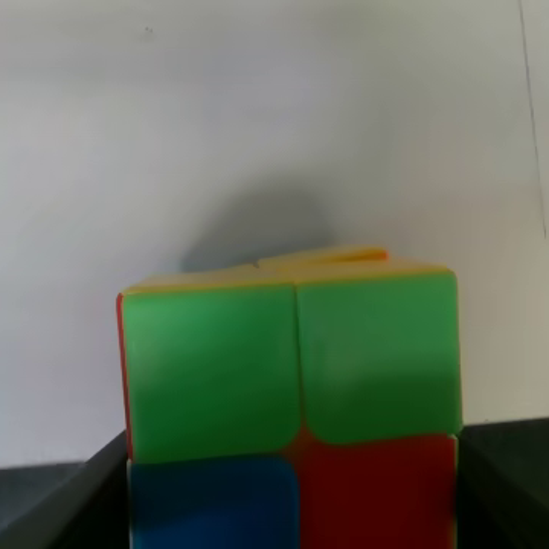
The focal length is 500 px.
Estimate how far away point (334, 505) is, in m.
0.076
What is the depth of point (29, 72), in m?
0.132
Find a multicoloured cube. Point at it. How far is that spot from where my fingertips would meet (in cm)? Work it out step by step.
Where the fingertips would meet: at (299, 432), depth ≈ 9.9 cm
Multicoloured cube: at (292, 353), depth ≈ 7.5 cm
Forward = object depth - fingertip depth = 7.5 - 9.9 = -2.4 cm
Right of the fingertips ≈ -0.1 cm
Down from the fingertips ≈ -1.9 cm
Total distance = sqrt(forward^2 + right^2 + down^2) = sqrt((-2.4)^2 + (-0.1)^2 + (-1.9)^2) = 3.1 cm
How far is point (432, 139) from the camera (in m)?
0.148
